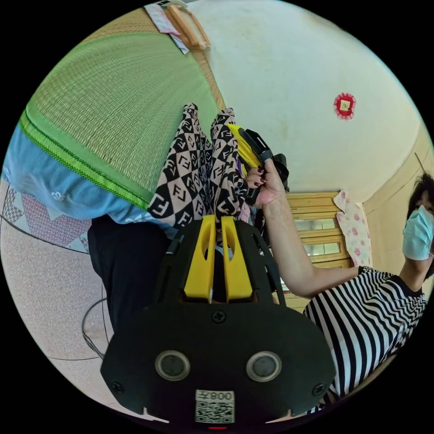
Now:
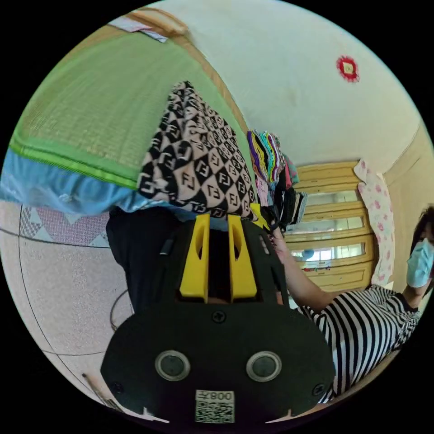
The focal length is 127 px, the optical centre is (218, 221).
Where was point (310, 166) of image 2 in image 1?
[291, 194]
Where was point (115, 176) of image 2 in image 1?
[118, 187]
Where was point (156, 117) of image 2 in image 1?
[163, 131]
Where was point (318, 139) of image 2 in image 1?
[302, 169]
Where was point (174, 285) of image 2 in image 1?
on the gripper
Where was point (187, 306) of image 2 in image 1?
on the gripper
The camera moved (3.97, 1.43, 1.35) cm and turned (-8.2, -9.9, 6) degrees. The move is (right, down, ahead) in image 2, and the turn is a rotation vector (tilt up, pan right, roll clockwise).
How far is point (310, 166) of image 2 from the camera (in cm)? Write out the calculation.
Match in image 1: (291, 194)
Lens distortion: too large to triangulate
Depth by eye: about 197.9 cm
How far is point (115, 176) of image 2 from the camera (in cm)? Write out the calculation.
Match in image 1: (118, 187)
Lens distortion: too large to triangulate
Depth by eye: about 17.7 cm
